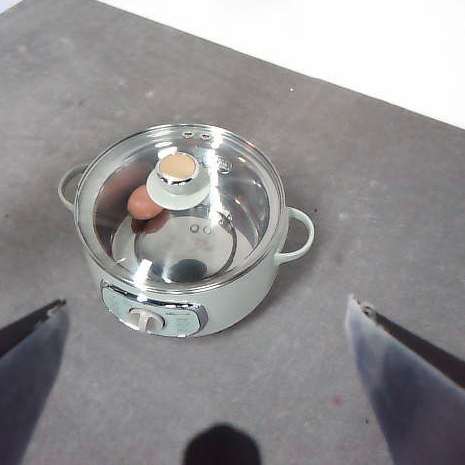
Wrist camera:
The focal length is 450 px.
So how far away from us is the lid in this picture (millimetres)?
Around 609 millimetres
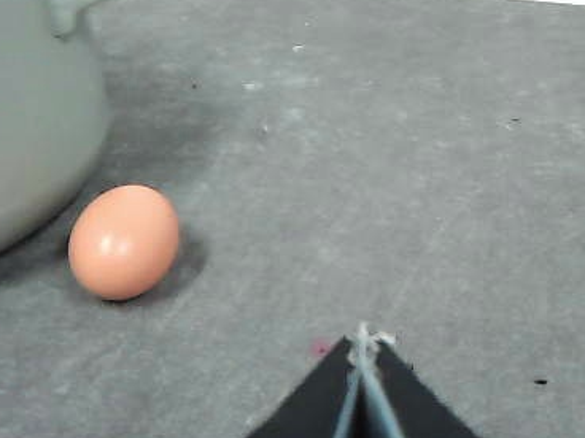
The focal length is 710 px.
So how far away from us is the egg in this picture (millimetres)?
Around 293 millimetres
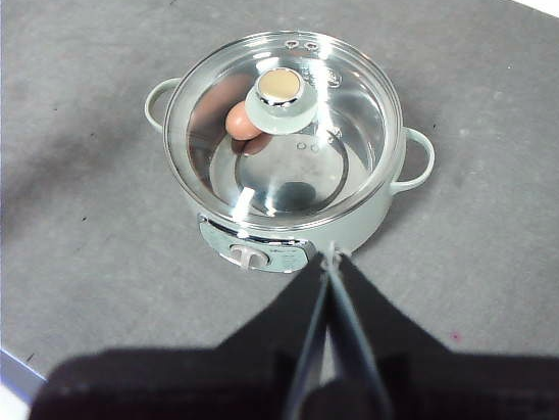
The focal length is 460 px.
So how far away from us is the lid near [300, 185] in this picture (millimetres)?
Around 556 millimetres
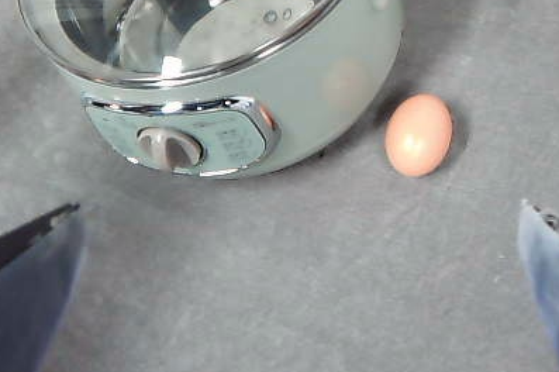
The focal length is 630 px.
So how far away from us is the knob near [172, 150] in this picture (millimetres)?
Around 377 millimetres
